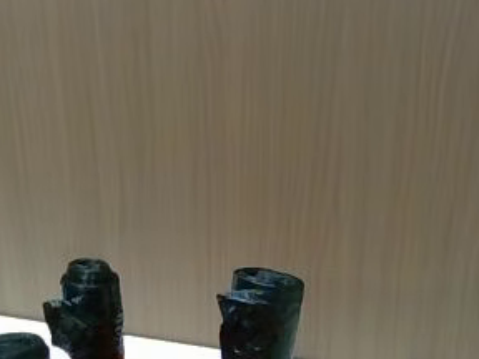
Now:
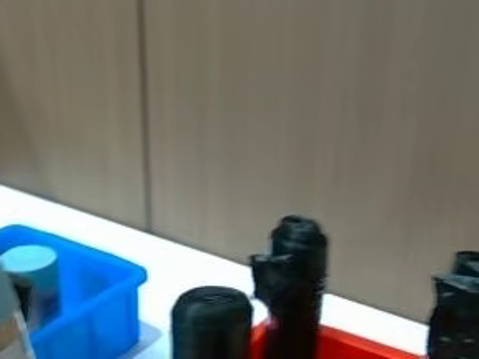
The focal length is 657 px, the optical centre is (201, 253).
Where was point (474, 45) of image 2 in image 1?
[227, 89]
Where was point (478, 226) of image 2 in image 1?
[257, 250]
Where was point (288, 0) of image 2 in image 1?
[54, 59]
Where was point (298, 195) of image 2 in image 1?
[89, 242]
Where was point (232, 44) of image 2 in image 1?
[4, 104]
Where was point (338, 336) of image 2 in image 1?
out of view
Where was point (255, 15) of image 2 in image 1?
[24, 75]
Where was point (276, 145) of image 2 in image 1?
[62, 198]
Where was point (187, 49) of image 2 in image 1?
out of view
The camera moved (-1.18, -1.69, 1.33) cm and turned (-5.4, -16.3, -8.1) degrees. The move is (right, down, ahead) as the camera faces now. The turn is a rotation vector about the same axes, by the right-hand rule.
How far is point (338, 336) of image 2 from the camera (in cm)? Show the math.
Same point in image 1: out of view, so can't triangulate
Depth ≈ 49.0 cm
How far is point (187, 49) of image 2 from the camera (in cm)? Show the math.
Same point in image 1: out of view, so can't triangulate
Depth ≈ 68.4 cm
